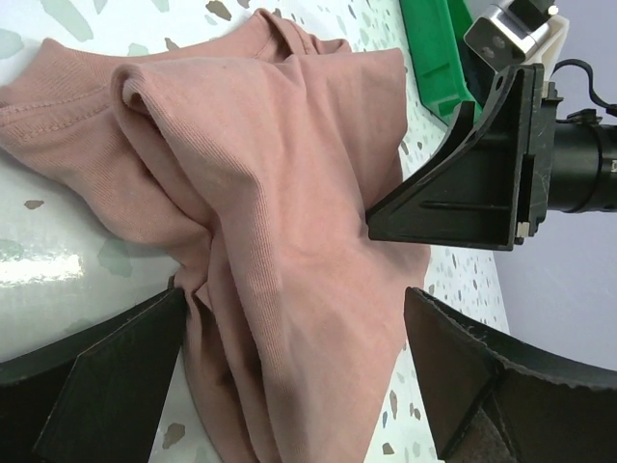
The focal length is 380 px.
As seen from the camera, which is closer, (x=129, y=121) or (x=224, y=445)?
(x=129, y=121)

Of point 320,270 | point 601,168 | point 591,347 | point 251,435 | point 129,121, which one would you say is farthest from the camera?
point 591,347

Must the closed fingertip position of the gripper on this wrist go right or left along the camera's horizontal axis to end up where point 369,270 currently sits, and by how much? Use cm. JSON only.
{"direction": "right", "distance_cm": 4.1}

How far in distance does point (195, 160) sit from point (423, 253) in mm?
215

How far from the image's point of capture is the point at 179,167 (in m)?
0.127

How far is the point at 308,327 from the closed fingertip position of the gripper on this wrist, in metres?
0.030

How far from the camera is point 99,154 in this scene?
4.84 inches

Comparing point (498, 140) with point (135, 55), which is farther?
point (498, 140)

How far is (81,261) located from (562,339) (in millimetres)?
836

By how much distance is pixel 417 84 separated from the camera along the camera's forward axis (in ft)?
1.706

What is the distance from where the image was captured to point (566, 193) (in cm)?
22.5

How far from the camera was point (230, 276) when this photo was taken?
0.464ft

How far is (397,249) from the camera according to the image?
0.259 metres

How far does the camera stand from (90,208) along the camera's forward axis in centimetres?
12.9

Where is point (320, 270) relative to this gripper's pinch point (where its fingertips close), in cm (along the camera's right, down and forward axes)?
(1.1, -0.6, 4.5)

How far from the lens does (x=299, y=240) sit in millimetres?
185

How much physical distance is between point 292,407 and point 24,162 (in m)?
0.121

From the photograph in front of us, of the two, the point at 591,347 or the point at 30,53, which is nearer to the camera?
the point at 30,53

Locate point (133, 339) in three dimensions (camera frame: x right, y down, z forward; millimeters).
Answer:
(-50, 29, 104)

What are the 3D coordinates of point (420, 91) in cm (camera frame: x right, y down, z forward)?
(14.7, -19.8, 51.8)

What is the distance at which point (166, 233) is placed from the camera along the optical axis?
136 mm

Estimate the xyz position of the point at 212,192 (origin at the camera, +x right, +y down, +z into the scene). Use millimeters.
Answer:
(-32, -13, 118)

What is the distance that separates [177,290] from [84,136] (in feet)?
0.201

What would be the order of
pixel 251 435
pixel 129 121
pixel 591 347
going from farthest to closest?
pixel 591 347 > pixel 251 435 > pixel 129 121

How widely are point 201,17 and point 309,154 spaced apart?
0.089m

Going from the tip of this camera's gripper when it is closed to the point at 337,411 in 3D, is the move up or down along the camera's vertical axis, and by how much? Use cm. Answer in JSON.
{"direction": "down", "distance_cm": 5.5}

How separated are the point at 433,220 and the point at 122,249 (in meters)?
0.164
